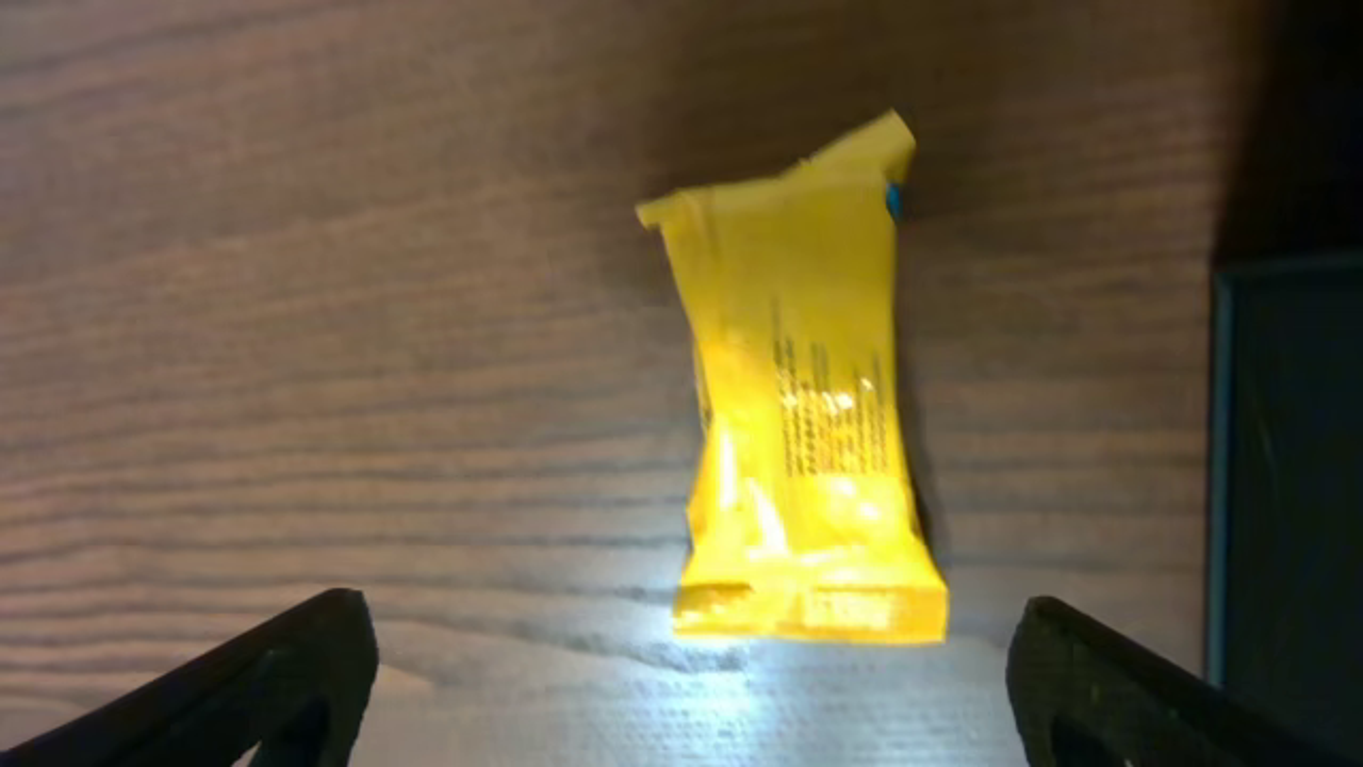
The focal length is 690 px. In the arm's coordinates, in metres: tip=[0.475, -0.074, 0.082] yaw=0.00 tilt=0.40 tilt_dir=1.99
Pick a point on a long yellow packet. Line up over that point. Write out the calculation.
Long yellow packet: pixel (812, 567)
Where the gripper would land: (730, 507)
Offset right in the picture: about 0.019 m
Offset up in the picture: about -0.014 m
Picture right, in the arm's axes = (cos(yaw), sin(yaw)) = (cos(0.00), sin(0.00)) = (1.000, 0.000)
Picture up, in the arm's axes = (-sin(yaw), cos(yaw)) = (0.000, 1.000)
Move = offset right * picture right + offset up * picture up = 0.019 * (1.000, 0.000) + (-0.014) * (0.000, 1.000) = (0.019, -0.014) m
Goal = tip + move = (0.475, -0.074) + (0.019, -0.014) = (0.494, -0.088) m
Distance to move = sqrt(0.019^2 + (-0.014)^2) = 0.024 m
Already lined up (within 0.02 m)? 0.024 >= 0.02, so no
